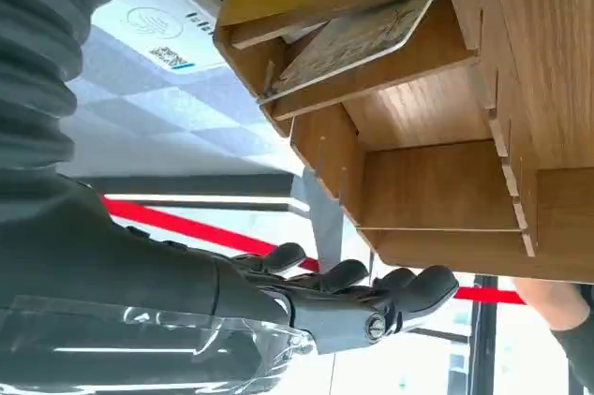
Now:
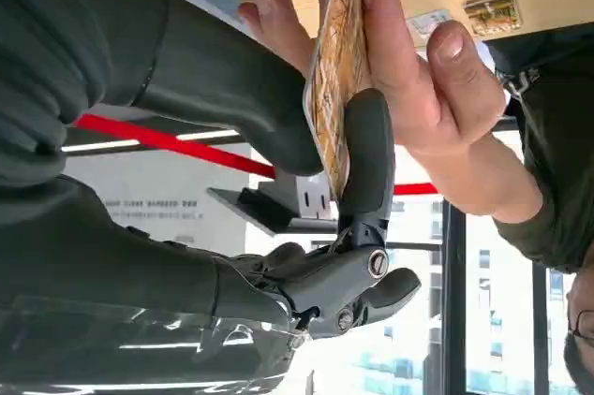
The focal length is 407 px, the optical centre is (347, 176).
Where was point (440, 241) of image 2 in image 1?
[468, 334]
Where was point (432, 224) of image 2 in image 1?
[460, 313]
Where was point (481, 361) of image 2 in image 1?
out of view
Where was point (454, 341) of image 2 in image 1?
out of view
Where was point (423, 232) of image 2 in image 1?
[450, 321]
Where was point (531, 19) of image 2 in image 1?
out of view
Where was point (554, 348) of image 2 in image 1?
out of view
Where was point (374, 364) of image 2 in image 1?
out of view
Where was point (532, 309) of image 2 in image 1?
out of view
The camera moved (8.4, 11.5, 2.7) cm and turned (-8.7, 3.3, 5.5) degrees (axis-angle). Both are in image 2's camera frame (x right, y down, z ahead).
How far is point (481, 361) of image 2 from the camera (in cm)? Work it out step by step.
Same point in image 1: out of view, so can't triangulate
Depth by eye ~ 297.5 cm
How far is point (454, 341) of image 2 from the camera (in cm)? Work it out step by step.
Same point in image 1: out of view, so can't triangulate
Depth by eye ~ 302.7 cm
